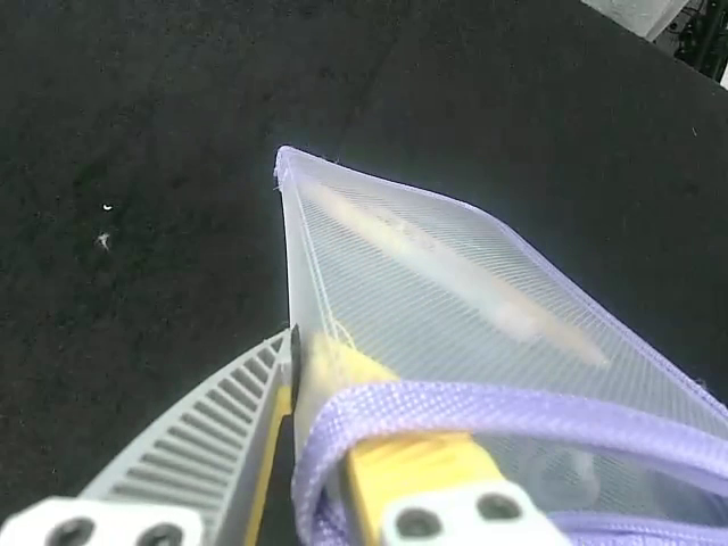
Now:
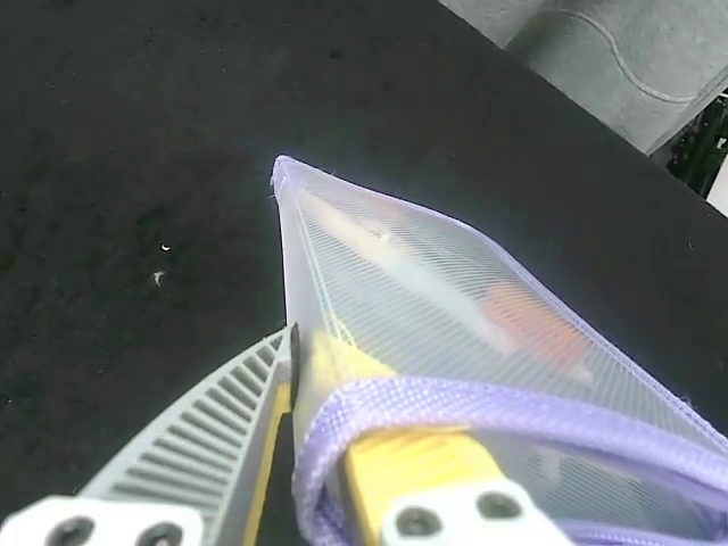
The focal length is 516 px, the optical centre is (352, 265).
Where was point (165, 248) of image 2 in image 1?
[107, 207]
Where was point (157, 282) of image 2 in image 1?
[105, 246]
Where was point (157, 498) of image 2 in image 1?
on the gripper
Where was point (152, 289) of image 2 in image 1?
[101, 254]
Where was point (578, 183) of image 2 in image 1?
[563, 77]
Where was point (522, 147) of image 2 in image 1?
[496, 43]
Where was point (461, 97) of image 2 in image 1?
out of view
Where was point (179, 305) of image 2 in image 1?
[132, 267]
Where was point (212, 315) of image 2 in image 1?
[170, 274]
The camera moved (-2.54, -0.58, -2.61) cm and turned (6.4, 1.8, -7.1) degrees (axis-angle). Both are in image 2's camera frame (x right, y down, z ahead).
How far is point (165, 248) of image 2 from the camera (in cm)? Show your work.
Match in image 1: (107, 207)
Lens distortion: small
Without the rotation = (107, 207) rotated by (-6.4, -1.8, 7.1) degrees = (95, 233)
Shift in x = 95 − 165 = -70 px
Pixels from centre = 95 − 352 = -257 px
Depth = (focal length × move right − pixels from centre × move ahead) ÷ shift = (516 × (-2.54) − (-257) × (-2.61)) ÷ (-70) = (-1310.64 − 670.77) ÷ (-70) = -1981.41 ÷ (-70) = 28.3 cm
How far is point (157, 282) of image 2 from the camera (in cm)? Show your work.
Match in image 1: (105, 246)
Lens distortion: small
Without the rotation = (105, 246) rotated by (-6.4, -1.8, 7.1) degrees = (86, 272)
Shift in x = 86 − 157 = -71 px
Pixels from centre = 86 − 352 = -266 px
Depth = (focal length × move right − pixels from centre × move ahead) ÷ shift = (516 × (-2.54) − (-266) × (-2.61)) ÷ (-71) = (-1310.64 − 694.26) ÷ (-71) = -2004.9 ÷ (-71) = 28.2 cm
